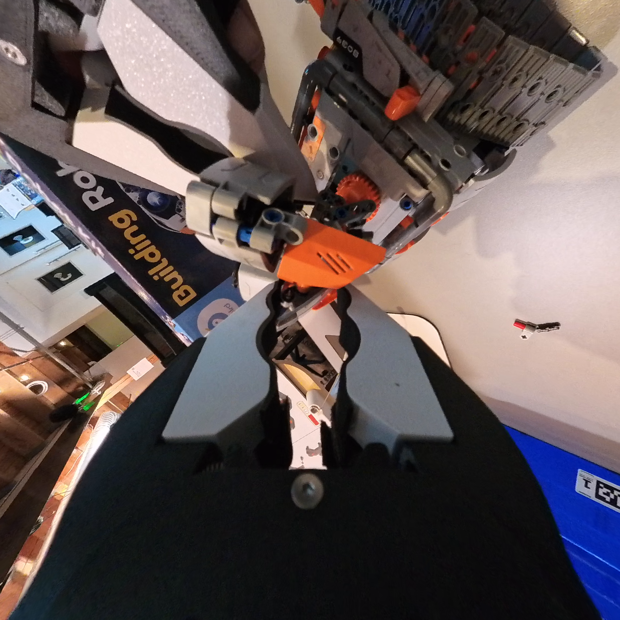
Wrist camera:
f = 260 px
The straight-line distance between the surface at x=410, y=213 and the surface at x=182, y=115 is 4.4 in.
From where the picture was taken, the surface at x=131, y=223 is about 8.5 in away.
The depth at the surface at x=164, y=241 is 9.0 in.
